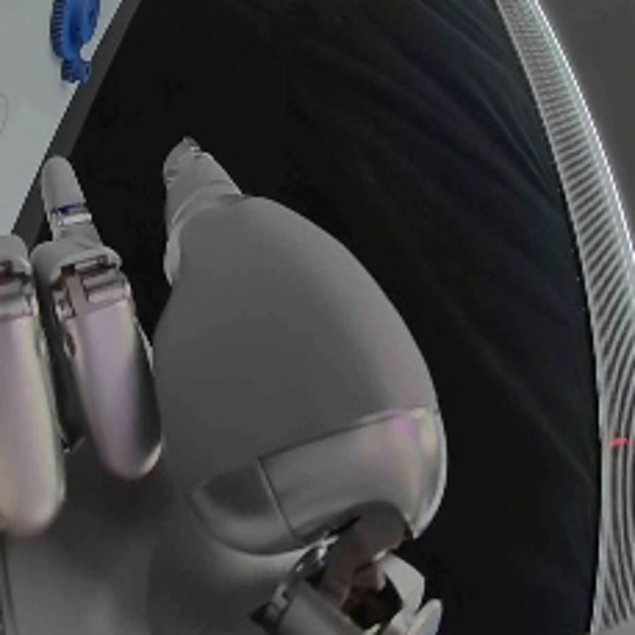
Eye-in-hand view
<question>What's the depth to the surface at x=18, y=45? Use cm. No need to be exact.</question>
<answer>14 cm.</answer>
<question>Answer this for the image: the surface at x=311, y=62 closer to the camera than the surface at x=420, y=134? True or false?</question>
<answer>True.</answer>
<question>Estimate the camera's range to the surface at x=353, y=184. Use cm. No need to be exact.</question>
<answer>95 cm.</answer>
